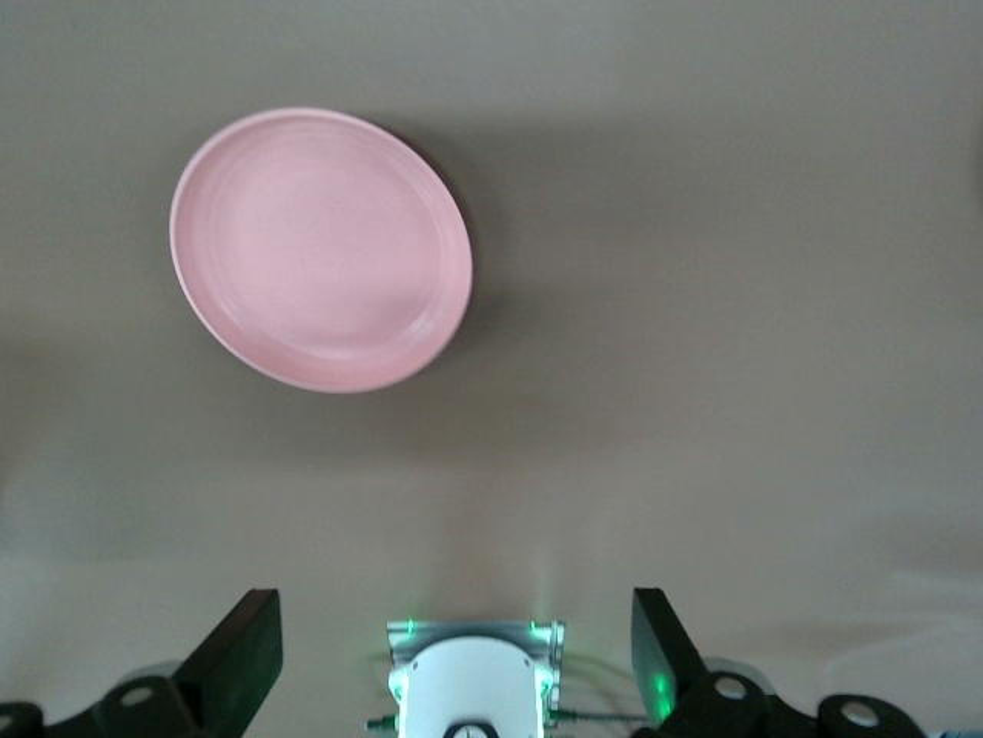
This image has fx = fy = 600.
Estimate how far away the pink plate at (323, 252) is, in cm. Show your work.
Real size ~ 19.6 cm
Edge pixels: (172, 250), (469, 250)
Size in the image = 469 - 172 = 297 px
Depth = focal length * real size / size in the image = 600 * 19.6 / 297 = 39.6 cm
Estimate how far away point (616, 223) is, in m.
0.42
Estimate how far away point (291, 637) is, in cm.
64.6
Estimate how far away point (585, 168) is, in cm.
39.7
